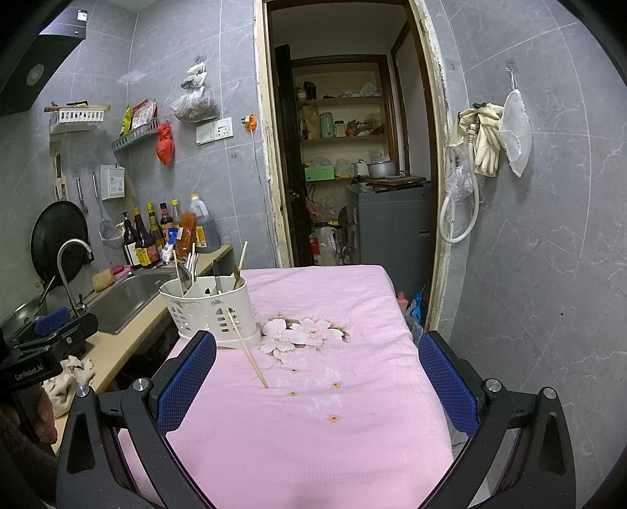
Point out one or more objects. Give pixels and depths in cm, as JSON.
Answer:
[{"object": "doorway", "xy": [349, 165], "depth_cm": 206.4}]

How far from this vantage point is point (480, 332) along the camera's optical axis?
2.703ft

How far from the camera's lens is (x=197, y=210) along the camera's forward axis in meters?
0.90

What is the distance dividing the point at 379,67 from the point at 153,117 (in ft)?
6.19

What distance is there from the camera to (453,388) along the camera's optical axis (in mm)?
70

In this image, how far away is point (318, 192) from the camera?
2161 mm

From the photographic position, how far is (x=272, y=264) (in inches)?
41.81

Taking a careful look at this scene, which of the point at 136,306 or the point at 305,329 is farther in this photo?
the point at 136,306

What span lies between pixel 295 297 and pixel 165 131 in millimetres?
913

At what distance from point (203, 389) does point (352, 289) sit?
0.41 m

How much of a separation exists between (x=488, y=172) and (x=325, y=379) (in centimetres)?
81.8

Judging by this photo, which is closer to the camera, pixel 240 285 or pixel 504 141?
pixel 240 285

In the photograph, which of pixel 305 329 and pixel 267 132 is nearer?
pixel 305 329

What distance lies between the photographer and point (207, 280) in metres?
0.45

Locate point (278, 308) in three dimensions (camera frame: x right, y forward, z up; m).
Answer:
(-0.085, 0.547, -0.102)

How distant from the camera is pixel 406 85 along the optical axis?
1.37 metres

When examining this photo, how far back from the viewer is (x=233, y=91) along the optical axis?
2.474ft

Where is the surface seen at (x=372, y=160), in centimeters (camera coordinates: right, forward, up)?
(52.6, 205.0, 96.6)
